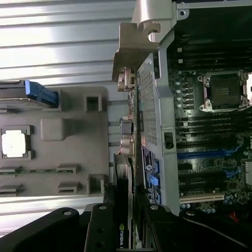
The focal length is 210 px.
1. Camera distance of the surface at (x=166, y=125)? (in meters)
roughly 0.241 m
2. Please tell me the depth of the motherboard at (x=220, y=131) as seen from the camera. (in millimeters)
roughly 401 mm
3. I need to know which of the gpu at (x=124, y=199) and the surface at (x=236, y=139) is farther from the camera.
the surface at (x=236, y=139)
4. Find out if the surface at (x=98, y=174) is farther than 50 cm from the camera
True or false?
false
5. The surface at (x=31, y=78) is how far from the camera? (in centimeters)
roughly 39.2 cm
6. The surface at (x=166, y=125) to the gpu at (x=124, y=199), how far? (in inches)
roughly 4.9 in
